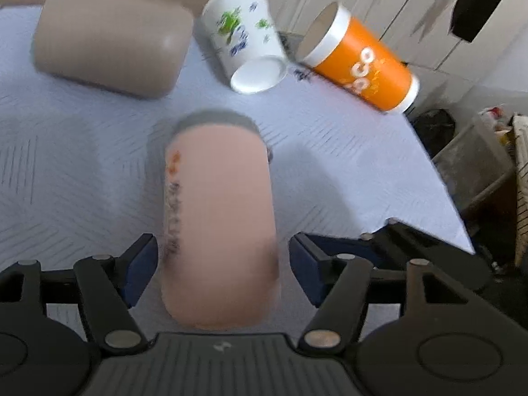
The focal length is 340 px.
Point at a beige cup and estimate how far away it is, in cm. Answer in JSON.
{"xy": [219, 279], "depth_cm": 13.0}
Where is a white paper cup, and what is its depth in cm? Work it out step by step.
Position in the image: (237, 21)
Edges: (217, 52), (274, 26)
Apparent size = sqrt((274 - 217)**2 + (52 - 26)**2) = 63 px
Physical size ~ 5.6 cm
Depth = focal length * physical size / apparent size = 340 * 5.6 / 63 = 30.2 cm
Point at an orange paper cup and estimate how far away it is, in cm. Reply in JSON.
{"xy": [338, 47], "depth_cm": 31.7}
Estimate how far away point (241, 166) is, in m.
0.155
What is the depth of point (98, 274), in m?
0.088
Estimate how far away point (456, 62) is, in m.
0.944
